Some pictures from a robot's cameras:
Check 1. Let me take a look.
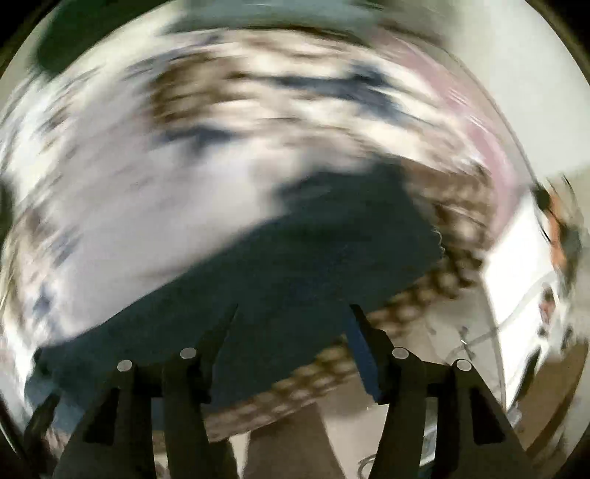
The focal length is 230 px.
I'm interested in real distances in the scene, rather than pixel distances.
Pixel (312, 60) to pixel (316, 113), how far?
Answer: Approximately 10.0 centimetres.
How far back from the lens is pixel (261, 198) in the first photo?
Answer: Estimated at 22.2 centimetres.
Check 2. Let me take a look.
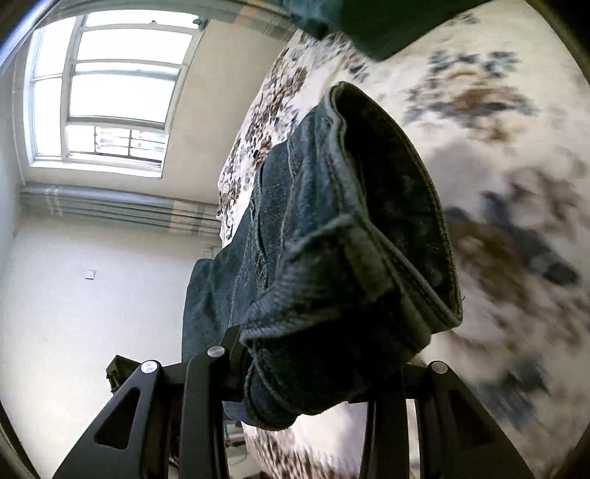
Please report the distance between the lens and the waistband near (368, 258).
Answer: 5.9 centimetres, roughly.
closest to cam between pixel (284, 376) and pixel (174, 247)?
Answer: Going with pixel (284, 376).
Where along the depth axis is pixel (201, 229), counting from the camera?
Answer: The camera is 211.6 centimetres from pixel (201, 229).
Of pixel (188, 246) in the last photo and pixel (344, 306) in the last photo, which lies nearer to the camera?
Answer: Pixel (344, 306) in the last photo, by the look of it.
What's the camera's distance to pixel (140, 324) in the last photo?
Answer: Pixel (140, 324) in the last photo sits about 168.2 centimetres away.
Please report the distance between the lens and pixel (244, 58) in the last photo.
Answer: Roughly 99.6 centimetres.
